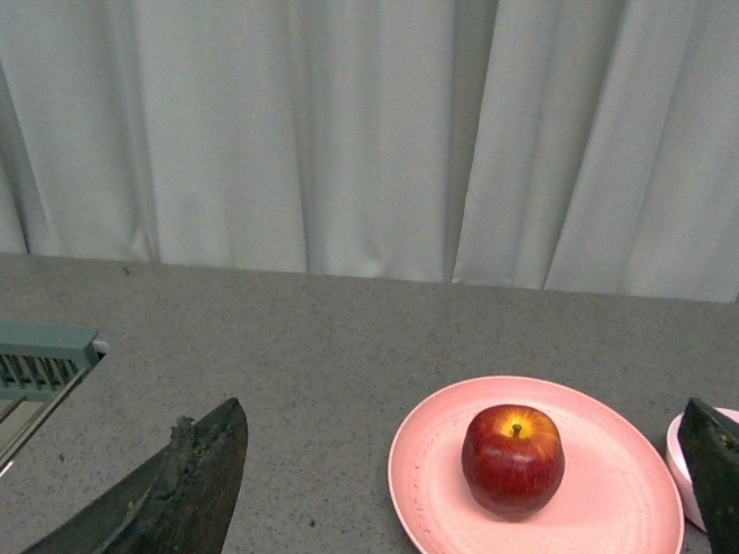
- If I draw an arrow from the gripper to the apple, does it point left or right?
- right
- Is a right pan the correct fix for the plate seen at (600, 548) being off-centre?
- yes
- If this photo were printed on thin paper and viewed from the front, which side would the apple be on, left or right?
- right
